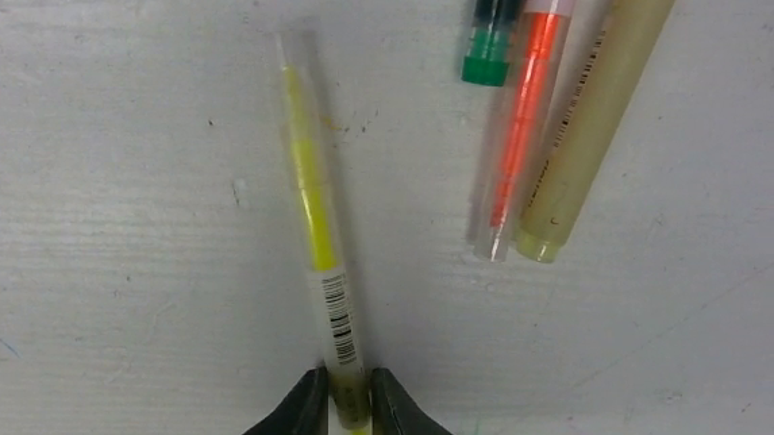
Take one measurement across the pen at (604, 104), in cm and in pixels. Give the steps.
Real size ≈ 1.1 cm
Opposite edges: (575, 91), (623, 113)
Size in pixels = √((623 - 575)² + (113 - 91)²) = 53 px
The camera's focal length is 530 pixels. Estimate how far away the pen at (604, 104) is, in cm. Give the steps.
Depth = focal length × real size / size in pixels = 530 × 1.1 / 53 = 11.0 cm
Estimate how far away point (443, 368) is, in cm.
14.9
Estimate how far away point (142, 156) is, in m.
0.125
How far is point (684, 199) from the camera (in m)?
0.128
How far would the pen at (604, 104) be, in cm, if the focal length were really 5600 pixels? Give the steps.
Depth = focal length × real size / size in pixels = 5600 × 1.1 / 53 = 116.2 cm
